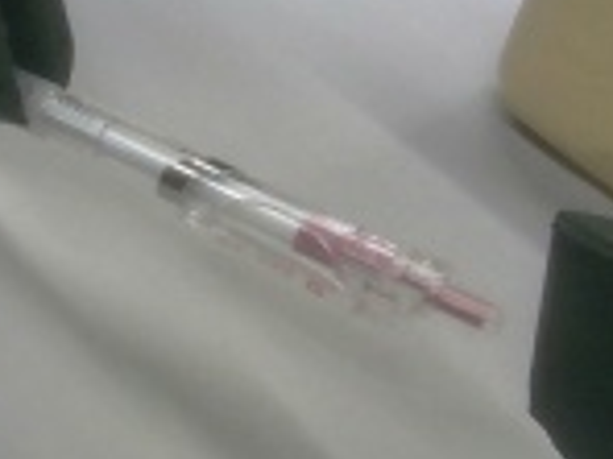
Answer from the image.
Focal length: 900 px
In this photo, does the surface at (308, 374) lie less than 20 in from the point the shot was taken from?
Yes
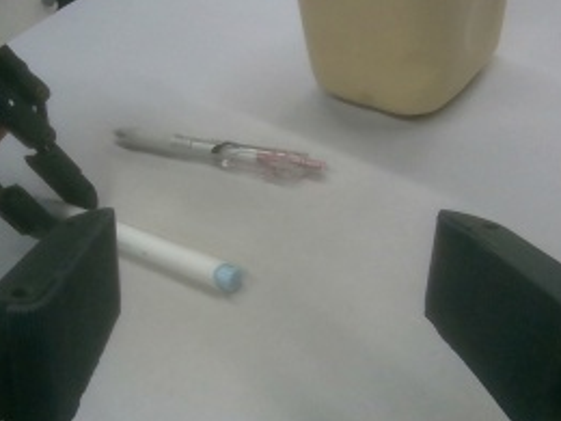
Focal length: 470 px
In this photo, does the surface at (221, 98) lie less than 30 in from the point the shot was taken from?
Yes
